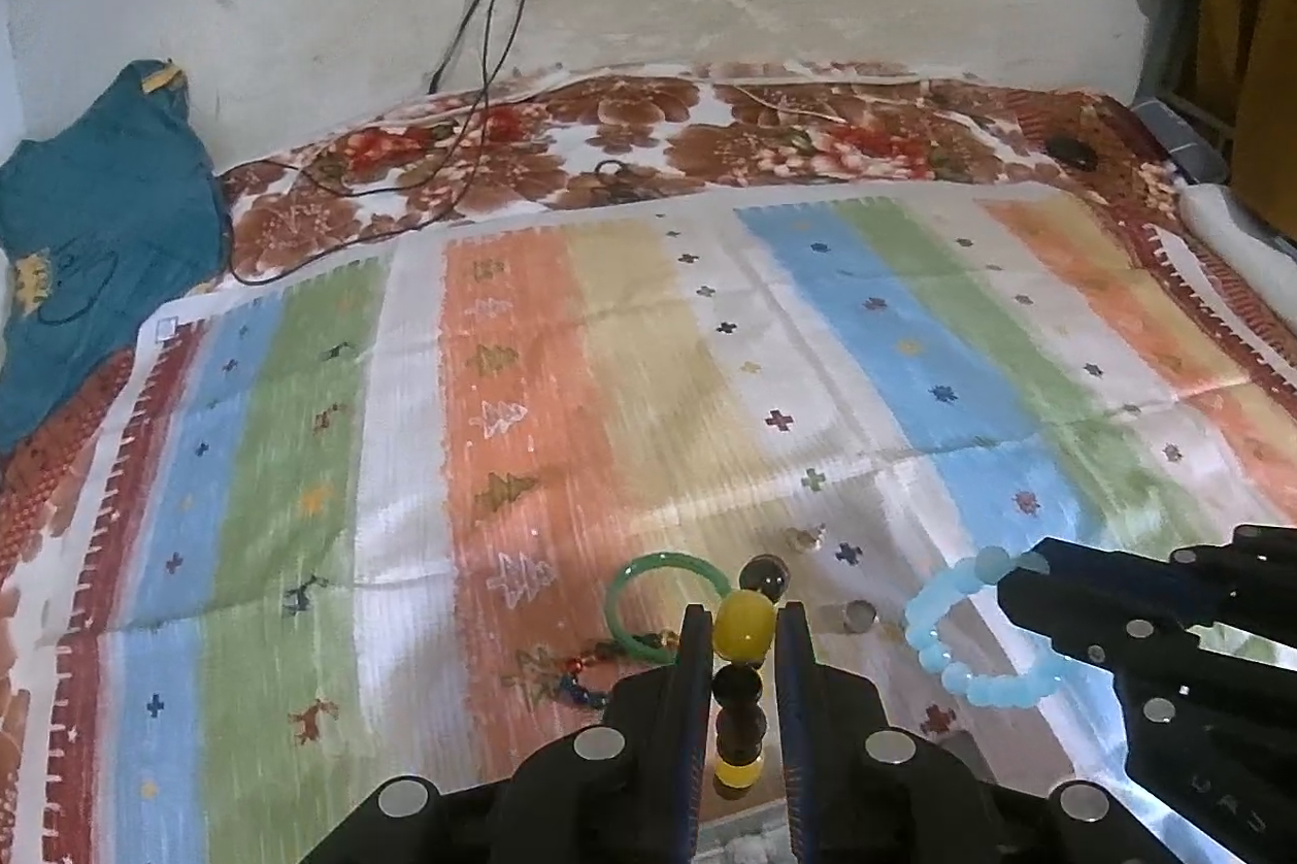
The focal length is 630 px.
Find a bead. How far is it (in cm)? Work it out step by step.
Pixel: (744, 627)
Edges: (735, 662), (753, 590)
Apparent size = sqrt((753 - 735)**2 + (662 - 590)**2) = 74 px
True size ~ 1.4 cm
Distance = focal length * true size / apparent size = 630 * 1.4 / 74 = 11.9 cm
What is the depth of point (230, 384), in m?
0.434
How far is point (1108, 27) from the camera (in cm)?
87.5
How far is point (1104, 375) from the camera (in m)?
0.529
